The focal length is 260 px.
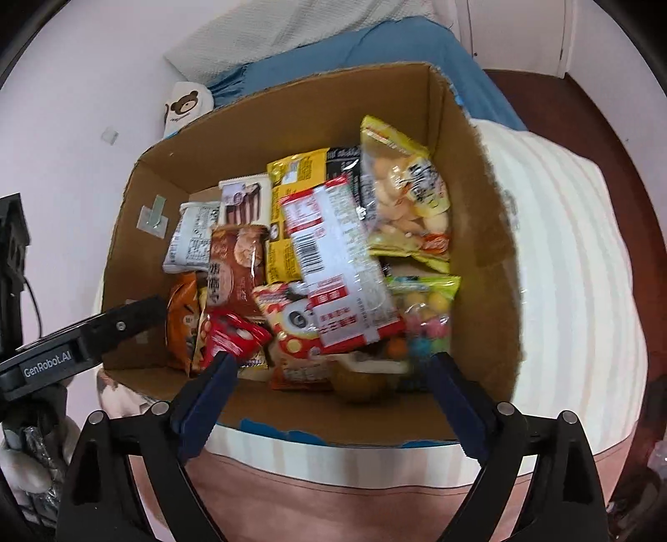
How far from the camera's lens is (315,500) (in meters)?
0.21

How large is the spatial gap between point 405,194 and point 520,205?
129mm

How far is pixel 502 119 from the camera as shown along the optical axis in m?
0.52

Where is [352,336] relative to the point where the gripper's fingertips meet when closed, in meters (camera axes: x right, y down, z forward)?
(0.013, 0.002, 0.048)

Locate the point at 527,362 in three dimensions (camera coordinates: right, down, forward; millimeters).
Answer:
(174, 71, 173)

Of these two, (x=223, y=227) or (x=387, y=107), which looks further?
(x=223, y=227)

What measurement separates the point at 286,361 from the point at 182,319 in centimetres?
13.8

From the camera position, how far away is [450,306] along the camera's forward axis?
0.18m

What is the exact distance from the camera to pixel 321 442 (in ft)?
0.36

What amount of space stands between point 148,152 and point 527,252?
417mm

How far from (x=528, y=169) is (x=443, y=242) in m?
0.15

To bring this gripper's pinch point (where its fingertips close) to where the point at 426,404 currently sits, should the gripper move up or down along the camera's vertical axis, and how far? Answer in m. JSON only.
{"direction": "down", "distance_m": 0.047}

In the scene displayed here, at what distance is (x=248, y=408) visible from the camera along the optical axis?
5.83 inches

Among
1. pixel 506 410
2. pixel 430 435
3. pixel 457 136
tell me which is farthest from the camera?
pixel 457 136

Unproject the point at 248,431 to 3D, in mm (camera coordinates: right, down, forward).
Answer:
(-46, 83, 120)

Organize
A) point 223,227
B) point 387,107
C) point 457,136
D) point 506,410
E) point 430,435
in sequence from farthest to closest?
1. point 223,227
2. point 387,107
3. point 457,136
4. point 430,435
5. point 506,410

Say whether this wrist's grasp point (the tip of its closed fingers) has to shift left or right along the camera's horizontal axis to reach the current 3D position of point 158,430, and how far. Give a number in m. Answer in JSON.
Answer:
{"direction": "left", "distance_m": 0.055}

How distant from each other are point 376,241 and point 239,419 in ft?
0.50

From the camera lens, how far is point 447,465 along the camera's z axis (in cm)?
17.8

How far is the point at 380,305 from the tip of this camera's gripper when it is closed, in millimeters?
63

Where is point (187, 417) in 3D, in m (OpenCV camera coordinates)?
(-0.047, 0.044, 0.065)

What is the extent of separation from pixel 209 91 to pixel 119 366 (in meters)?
1.49

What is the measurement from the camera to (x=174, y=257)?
25.5 cm

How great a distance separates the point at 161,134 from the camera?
1.00 m

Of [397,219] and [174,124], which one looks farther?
[174,124]

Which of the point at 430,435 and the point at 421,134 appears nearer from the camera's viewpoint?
the point at 430,435

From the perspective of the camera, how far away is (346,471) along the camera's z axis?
204mm
